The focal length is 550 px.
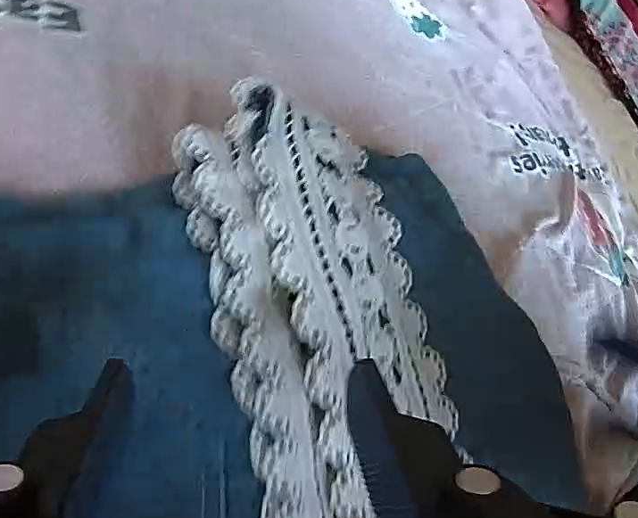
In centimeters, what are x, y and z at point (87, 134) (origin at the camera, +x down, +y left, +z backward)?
(-4.8, 8.8, -19.3)

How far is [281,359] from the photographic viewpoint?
164 mm

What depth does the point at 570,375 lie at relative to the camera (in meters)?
0.313

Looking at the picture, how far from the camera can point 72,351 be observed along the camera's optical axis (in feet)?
0.426

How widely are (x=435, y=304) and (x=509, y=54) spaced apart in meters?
0.463

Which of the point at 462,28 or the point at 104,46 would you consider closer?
the point at 104,46

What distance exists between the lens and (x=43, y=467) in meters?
0.075

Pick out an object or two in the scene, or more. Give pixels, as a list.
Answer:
- white lace trim strip [310,317]

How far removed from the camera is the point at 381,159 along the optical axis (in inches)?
10.20

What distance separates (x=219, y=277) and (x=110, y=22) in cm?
15.1

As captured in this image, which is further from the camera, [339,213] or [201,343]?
[339,213]

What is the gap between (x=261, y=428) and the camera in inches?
6.02

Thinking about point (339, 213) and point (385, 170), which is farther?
point (385, 170)

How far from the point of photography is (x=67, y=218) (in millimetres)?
148

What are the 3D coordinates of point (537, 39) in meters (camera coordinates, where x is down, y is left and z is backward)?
(-0.263, -0.278, -0.602)

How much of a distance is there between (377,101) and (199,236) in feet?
0.693

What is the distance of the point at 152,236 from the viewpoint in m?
0.162

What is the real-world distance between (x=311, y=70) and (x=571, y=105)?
0.434 metres
